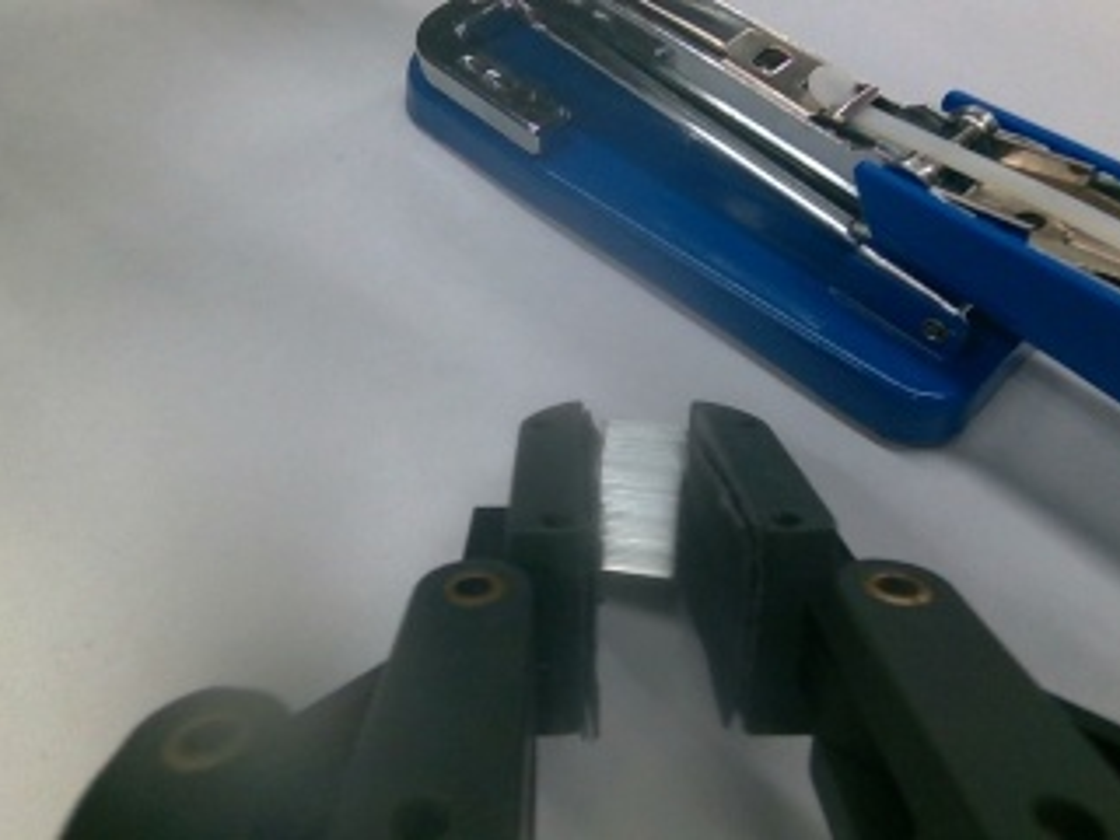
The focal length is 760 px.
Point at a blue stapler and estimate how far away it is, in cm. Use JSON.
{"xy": [894, 236], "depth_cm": 10.9}
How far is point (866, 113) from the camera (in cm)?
11.4
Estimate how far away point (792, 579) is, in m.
0.070
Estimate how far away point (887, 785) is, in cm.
5.6
